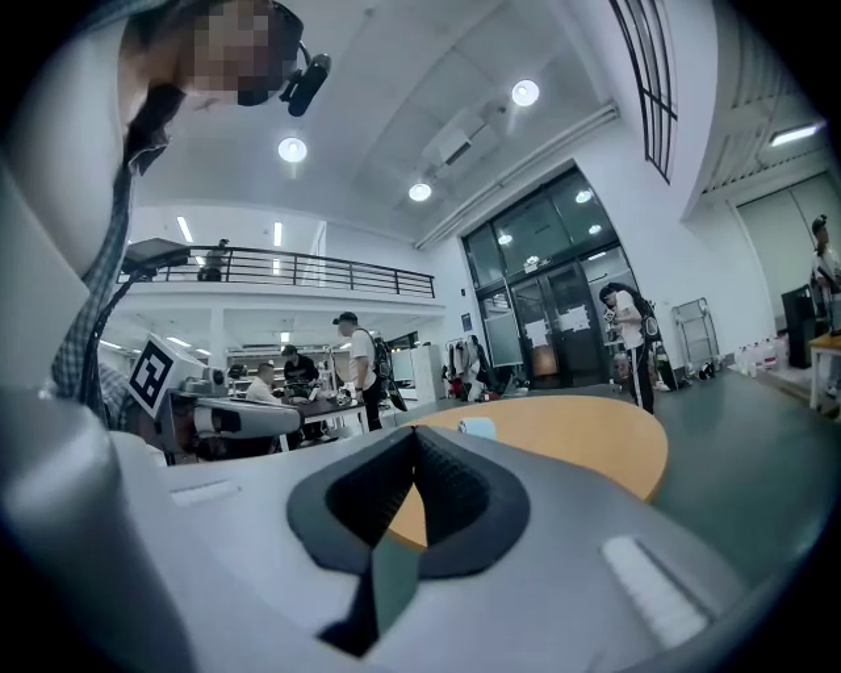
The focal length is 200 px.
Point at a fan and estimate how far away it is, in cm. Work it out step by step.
Location: (476, 427)
Edge pixels: (458, 422), (495, 430)
Size in the image = √((495 - 458)² + (430 - 422)²) = 38 px
Actual size ≈ 5.6 cm
Distance from the camera = focal length × actual size / size in the image = 200 × 5.6 / 38 = 29.5 cm
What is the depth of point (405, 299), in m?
3.884
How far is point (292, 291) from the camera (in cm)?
262.8
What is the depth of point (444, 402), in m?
3.646
